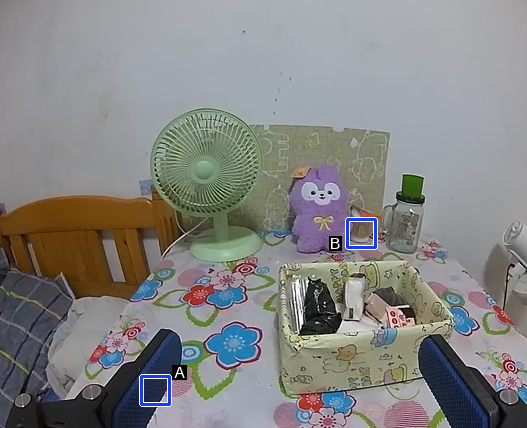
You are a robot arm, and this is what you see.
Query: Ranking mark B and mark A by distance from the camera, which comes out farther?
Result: mark B
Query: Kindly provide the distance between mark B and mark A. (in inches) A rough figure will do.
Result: about 26 in
